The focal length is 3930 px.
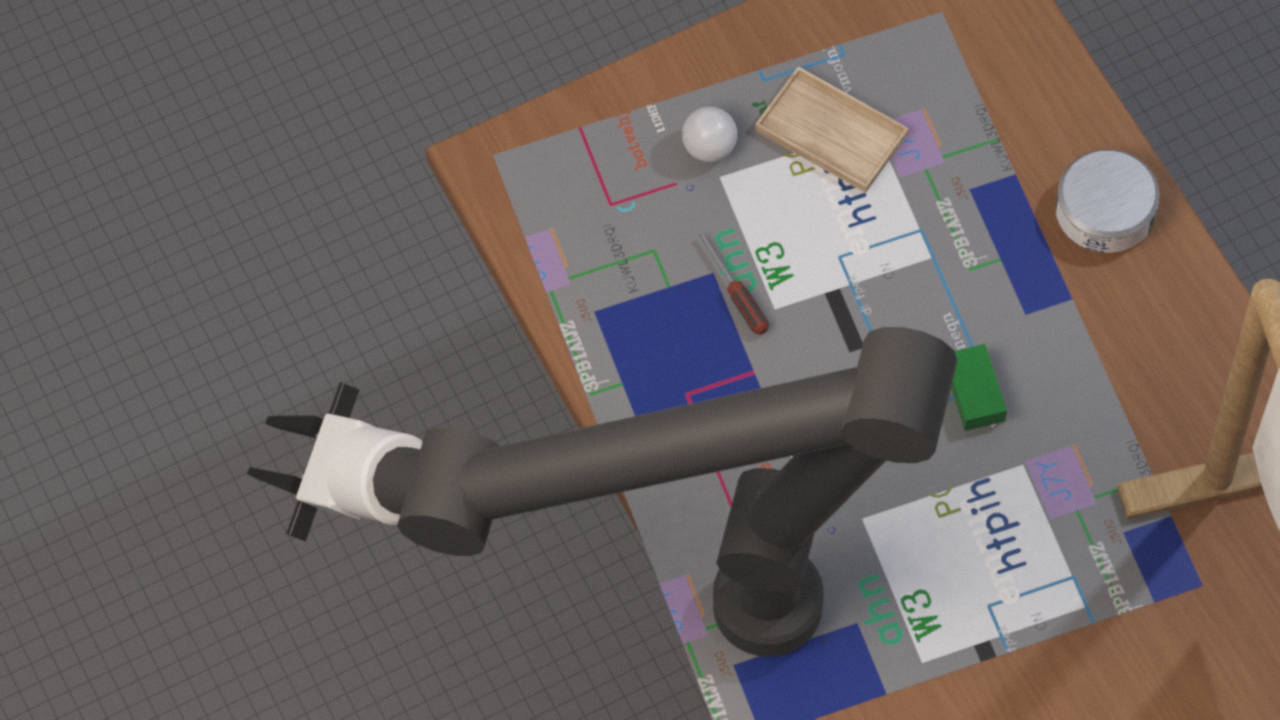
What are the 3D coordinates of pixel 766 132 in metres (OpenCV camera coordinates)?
(0.108, -0.194, 3.358)

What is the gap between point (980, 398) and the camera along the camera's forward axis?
3230 millimetres

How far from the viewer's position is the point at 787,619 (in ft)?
10.277

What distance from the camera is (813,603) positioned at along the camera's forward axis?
3.138 m

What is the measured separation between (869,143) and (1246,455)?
0.424 metres

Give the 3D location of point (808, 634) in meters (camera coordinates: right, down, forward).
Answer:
(0.135, 0.219, 3.145)

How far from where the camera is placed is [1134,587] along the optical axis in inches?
125.07

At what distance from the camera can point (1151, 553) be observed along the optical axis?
3190 mm

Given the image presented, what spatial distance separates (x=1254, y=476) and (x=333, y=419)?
0.756 meters

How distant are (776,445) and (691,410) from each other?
73 mm

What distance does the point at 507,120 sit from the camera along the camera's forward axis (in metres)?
3.377

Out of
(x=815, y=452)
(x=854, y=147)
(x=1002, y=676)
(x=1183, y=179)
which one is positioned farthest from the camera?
(x=1183, y=179)

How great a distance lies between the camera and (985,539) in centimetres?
319.8

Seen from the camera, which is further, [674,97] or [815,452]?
[674,97]

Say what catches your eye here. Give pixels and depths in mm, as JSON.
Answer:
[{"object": "can", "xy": [1107, 200], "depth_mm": 3293}, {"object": "screwdriver", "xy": [741, 297], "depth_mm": 3282}]

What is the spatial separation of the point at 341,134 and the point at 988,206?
1109mm

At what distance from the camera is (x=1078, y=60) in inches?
133.59
